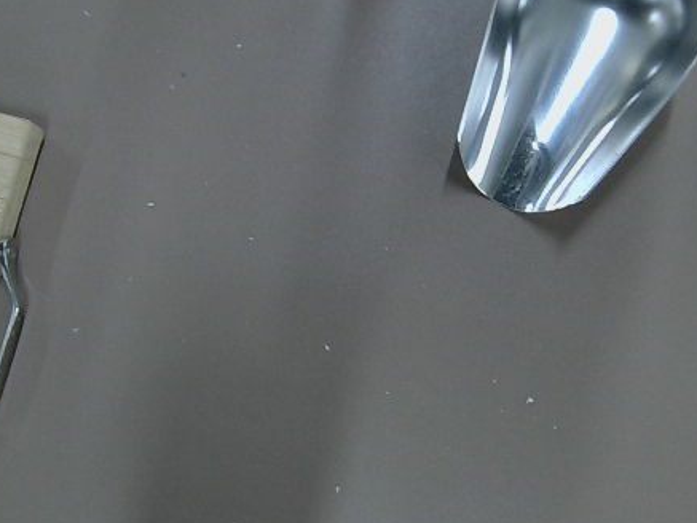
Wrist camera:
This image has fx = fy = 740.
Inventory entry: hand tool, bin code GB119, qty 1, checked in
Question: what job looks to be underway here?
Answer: Unclear, maybe scooping or cleaning up

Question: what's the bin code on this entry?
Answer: GB119

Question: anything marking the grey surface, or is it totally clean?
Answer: It has small pale specks scattered across it.

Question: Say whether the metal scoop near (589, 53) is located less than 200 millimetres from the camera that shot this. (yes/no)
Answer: no

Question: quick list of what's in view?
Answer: Shiny metal scoop, pale block-like item with a bent metal rod, grey surface

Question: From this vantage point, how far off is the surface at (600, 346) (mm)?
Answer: approximately 365 millimetres

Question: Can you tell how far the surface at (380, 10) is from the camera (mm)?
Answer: approximately 395 millimetres

